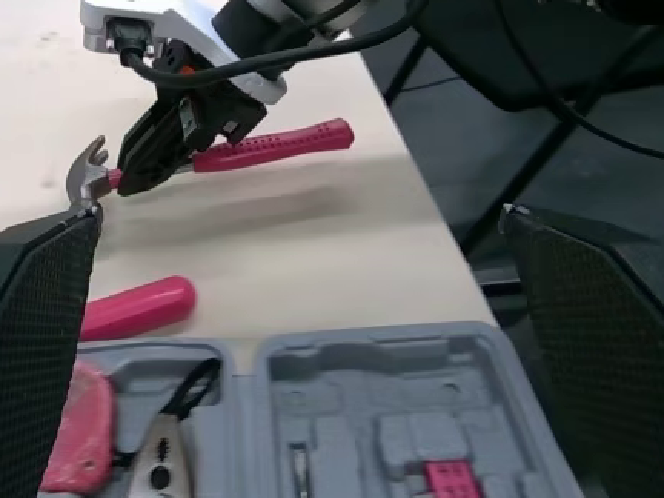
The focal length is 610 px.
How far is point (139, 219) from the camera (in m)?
0.367
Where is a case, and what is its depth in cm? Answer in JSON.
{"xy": [381, 401], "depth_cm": 26.4}
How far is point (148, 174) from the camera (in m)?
0.357
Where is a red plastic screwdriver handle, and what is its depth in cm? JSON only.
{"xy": [334, 134], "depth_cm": 38.7}
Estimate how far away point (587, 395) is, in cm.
7.8
